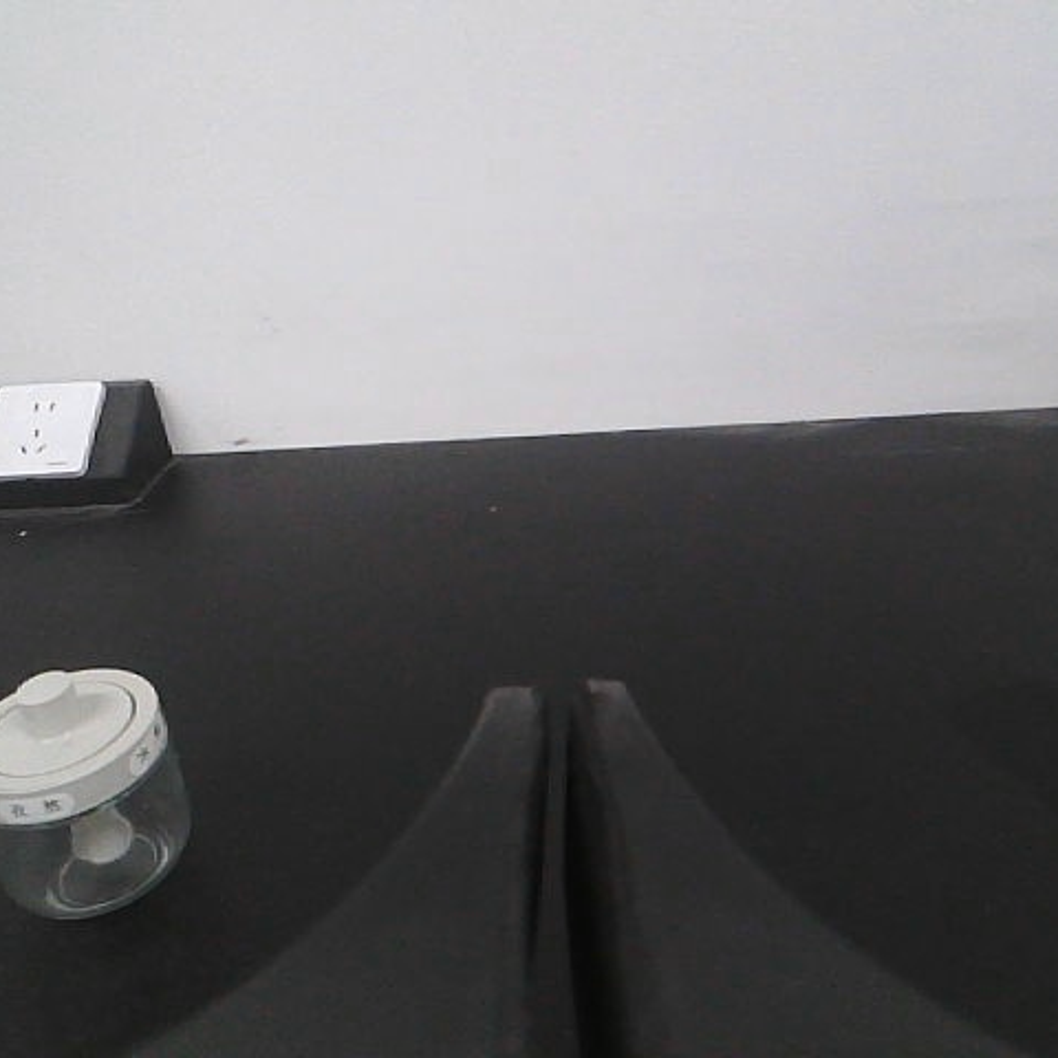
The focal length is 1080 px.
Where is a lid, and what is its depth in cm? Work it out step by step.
Position in the image: (73, 739)
Edges: (37, 675), (83, 813)
Size in the image = √((83 - 37)² + (813 - 675)²) = 145 px
Real size ≈ 6.2 cm
Depth = focal length × real size / size in the image = 1080 × 6.2 / 145 = 46.2 cm
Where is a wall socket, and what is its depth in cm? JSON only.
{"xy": [38, 435], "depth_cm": 85.1}
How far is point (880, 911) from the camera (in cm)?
44.5
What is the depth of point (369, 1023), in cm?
6.0
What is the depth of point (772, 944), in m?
0.072
